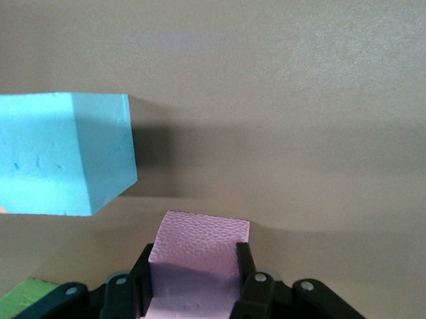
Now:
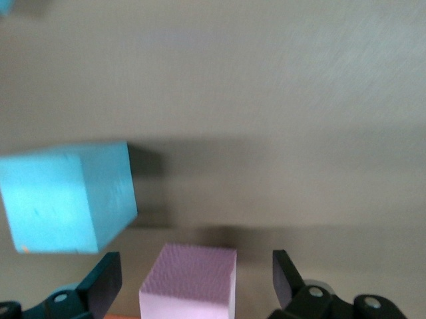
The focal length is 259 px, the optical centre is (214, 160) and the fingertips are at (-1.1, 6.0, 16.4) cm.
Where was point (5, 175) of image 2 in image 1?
out of view
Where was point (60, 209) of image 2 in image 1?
[46, 161]
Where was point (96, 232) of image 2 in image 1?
[90, 192]
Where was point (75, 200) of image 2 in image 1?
[64, 149]
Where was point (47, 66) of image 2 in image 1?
out of view
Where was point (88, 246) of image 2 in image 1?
[80, 209]
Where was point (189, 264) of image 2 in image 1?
[197, 232]
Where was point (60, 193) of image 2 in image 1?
[46, 139]
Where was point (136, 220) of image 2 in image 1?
[136, 190]
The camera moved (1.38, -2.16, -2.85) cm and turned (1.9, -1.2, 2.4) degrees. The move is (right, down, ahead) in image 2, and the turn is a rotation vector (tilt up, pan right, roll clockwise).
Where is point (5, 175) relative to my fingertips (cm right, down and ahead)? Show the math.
Same point in image 1: out of view, so can't triangulate
Depth by eye ≈ 15.5 cm
Right of the camera ≈ -12.7 cm
Down from the camera ≈ 0.9 cm
From the fingertips = (right, down, depth) - fingertips = (-12.7, 0.9, 15.5) - (-1.1, 6.0, 16.4) = (-11.6, -5.1, -0.9) cm
Between the fingers? no
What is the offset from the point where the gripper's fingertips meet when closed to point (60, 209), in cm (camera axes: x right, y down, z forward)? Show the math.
Same point in image 1: (46, 161)
Lens distortion: small
With the camera's turn undone = (46, 161) rotated by (-1.9, 1.2, -2.4) degrees = (54, 176)
Shift in y = 176 - 209 = -33 px
Pixels from centre = 176 - 160 = 16 px
Depth = (focal length · move down - pixels from centre · move ahead) / shift = (259 · (-2.16) - 16 · (-2.85)) / (-33) = (-559.44 - (-45.6)) / (-33) = -513.84 / (-33) = 15.6 cm
Right of the camera = (x - centre x) · depth / focal length = (60 - 214) · 15.6 / 259 = -9.3 cm
Down from the camera = (y - centre y) · depth / focal length = (209 - 160) · 15.6 / 259 = 3.0 cm
From the fingertips = (right, down, depth) - fingertips = (-9.3, 3.0, 15.6) - (-1.1, 6.0, 16.4) = (-8.2, -3.0, -0.8) cm
Between the fingers? no
